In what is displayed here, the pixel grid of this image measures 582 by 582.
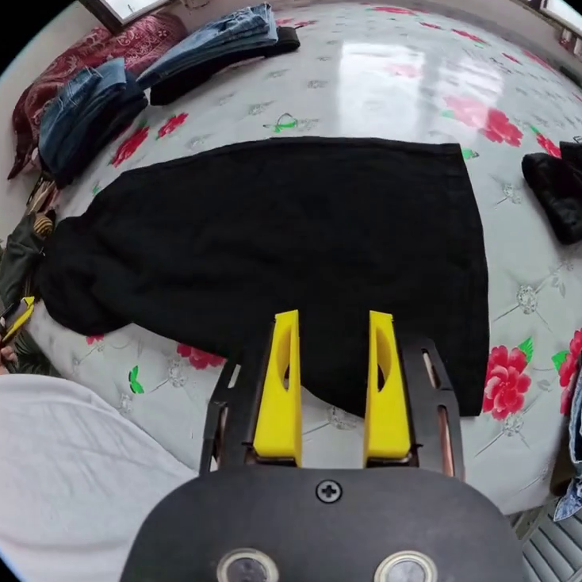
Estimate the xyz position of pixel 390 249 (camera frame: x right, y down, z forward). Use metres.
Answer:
(0.085, -0.038, 0.179)

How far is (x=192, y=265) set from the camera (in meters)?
0.220

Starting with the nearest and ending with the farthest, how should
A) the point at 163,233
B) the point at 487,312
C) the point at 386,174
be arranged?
the point at 487,312
the point at 386,174
the point at 163,233

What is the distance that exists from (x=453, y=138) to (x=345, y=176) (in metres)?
0.160

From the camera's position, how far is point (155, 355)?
0.715ft

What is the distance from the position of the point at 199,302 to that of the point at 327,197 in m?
0.160

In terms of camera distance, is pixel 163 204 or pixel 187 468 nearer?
pixel 187 468

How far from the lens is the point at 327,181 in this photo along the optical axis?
0.212 m

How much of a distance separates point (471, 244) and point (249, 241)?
0.212m

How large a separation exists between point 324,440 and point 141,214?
354 millimetres

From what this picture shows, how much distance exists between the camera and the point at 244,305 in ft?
0.660

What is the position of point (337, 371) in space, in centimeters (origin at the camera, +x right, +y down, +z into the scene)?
(3.6, 6.3, 16.5)

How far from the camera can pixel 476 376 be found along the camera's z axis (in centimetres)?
13.7

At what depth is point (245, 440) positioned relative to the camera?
0.059m

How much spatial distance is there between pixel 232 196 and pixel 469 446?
34.5 centimetres

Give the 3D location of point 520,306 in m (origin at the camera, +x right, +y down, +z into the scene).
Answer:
(0.215, 0.007, 0.137)

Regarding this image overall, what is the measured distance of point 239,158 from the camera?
0.821ft

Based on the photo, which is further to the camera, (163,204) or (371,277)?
(163,204)

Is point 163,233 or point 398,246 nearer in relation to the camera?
point 398,246

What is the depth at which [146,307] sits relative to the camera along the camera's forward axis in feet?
0.732

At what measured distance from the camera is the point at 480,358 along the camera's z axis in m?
0.140

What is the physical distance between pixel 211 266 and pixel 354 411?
0.187 metres

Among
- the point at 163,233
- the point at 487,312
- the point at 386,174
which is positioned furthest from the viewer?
the point at 163,233
